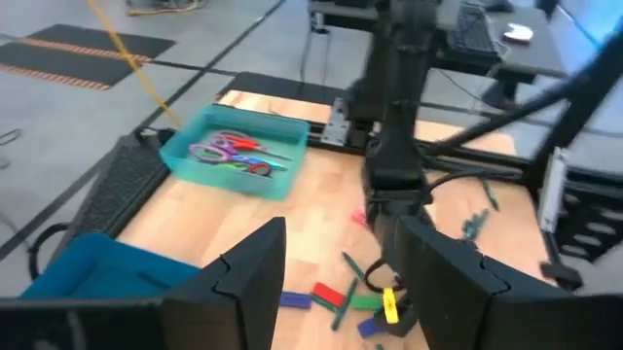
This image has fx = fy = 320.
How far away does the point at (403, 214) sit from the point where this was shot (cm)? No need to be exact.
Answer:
36 cm.
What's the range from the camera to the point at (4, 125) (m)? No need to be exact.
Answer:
Around 2.19 m.
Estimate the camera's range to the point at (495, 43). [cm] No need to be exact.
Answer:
Looks like 97 cm.
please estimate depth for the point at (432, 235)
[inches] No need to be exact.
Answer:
That's 3 in.
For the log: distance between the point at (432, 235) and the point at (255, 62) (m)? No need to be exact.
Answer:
About 3.20 m.
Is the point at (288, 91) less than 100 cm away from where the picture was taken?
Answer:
No.
